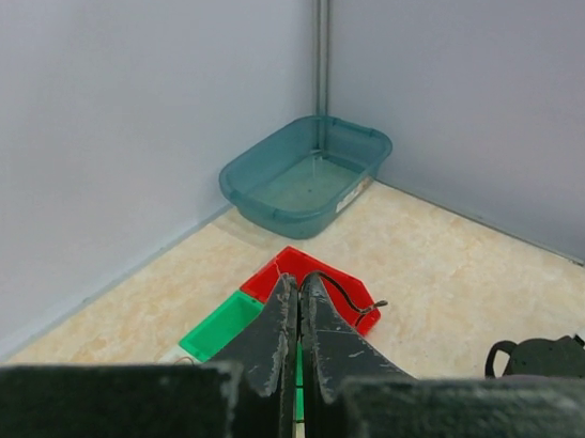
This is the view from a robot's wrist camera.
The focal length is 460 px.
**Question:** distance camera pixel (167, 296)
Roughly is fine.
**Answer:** Somewhere near 79 centimetres.

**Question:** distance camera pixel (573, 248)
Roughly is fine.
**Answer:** Somewhere near 86 centimetres.

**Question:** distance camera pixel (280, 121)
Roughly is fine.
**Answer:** Somewhere near 103 centimetres.

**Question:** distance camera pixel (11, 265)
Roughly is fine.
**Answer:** Somewhere near 68 centimetres.

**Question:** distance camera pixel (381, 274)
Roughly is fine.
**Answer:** Somewhere near 81 centimetres.

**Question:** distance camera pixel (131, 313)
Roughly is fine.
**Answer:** Somewhere near 76 centimetres.

